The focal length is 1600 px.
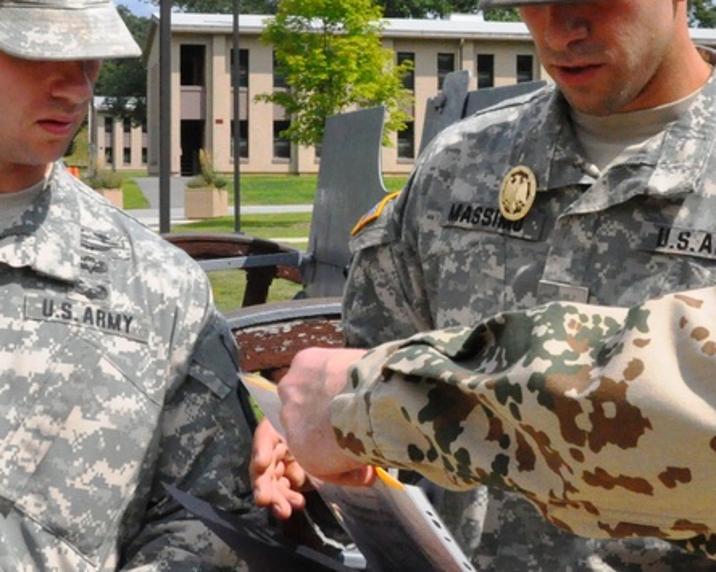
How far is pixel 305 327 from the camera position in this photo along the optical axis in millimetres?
5048

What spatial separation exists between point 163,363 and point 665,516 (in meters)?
1.23

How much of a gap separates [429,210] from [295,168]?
182ft

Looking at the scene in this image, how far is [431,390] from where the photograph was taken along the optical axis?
5.43ft

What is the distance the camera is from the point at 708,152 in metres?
2.53

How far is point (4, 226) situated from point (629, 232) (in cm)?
101

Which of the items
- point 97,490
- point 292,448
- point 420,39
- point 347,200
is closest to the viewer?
point 292,448

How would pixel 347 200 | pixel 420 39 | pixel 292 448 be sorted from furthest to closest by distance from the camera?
1. pixel 420 39
2. pixel 347 200
3. pixel 292 448

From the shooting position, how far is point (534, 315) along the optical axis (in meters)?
1.61

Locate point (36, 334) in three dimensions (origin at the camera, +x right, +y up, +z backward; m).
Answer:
(-0.50, -0.07, -2.53)

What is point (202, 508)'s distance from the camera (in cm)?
224

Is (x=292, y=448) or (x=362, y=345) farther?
(x=362, y=345)

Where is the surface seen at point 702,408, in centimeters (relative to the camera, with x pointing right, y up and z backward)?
(32, -11, -146)

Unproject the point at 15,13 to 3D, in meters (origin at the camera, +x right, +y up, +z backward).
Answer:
(-0.55, 0.44, -2.57)

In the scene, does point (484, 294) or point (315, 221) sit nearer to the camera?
point (484, 294)

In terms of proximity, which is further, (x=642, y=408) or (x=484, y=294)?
(x=484, y=294)

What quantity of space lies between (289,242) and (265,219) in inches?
365

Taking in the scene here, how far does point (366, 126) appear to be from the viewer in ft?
29.7

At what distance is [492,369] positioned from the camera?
1604mm

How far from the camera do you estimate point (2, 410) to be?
8.17 ft

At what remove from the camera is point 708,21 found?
7830cm

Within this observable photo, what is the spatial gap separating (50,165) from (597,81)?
923mm

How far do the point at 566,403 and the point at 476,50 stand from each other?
2275 inches
